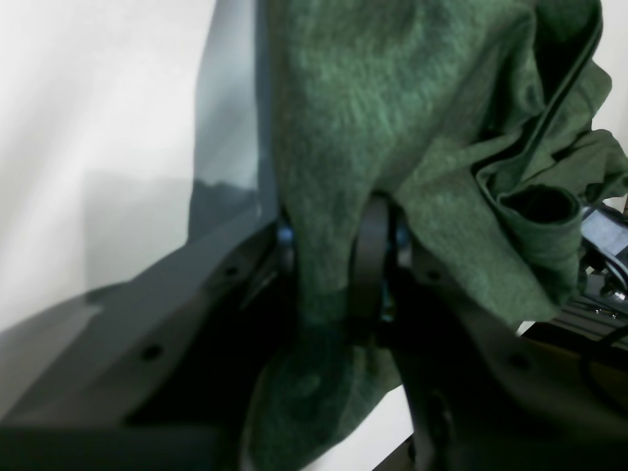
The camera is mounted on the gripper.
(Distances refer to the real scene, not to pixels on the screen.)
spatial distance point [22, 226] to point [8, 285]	1.4 centimetres.
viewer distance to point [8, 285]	8.2 centimetres.
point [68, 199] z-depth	8.5 centimetres.
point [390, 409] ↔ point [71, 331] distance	15.9 centimetres.
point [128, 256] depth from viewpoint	9.5 centimetres.
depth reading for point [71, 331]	9.0 centimetres.
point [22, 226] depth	8.1 centimetres.
